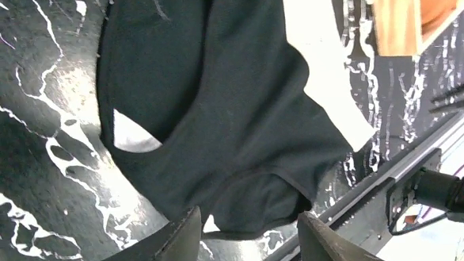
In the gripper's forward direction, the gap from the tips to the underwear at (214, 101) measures 123 millimeters.
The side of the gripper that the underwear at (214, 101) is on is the left.
